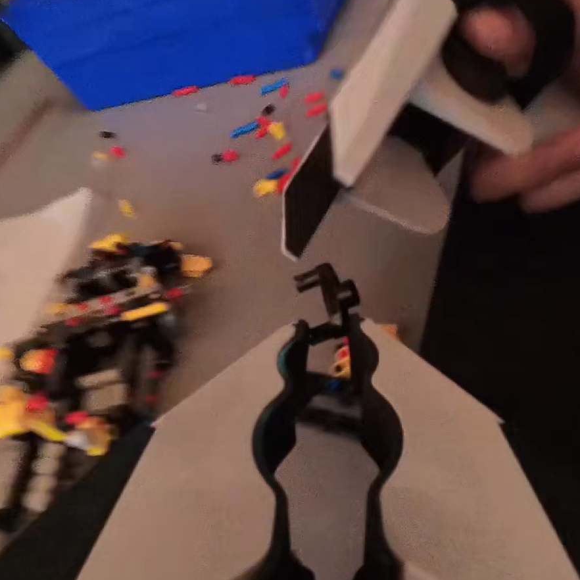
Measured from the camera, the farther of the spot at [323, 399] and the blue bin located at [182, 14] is the blue bin located at [182, 14].
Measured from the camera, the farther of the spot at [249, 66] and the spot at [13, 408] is the spot at [249, 66].
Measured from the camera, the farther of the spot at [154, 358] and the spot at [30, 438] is the spot at [154, 358].
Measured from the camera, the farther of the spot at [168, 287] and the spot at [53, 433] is the spot at [168, 287].
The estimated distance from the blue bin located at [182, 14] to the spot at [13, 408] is 14.6 inches.
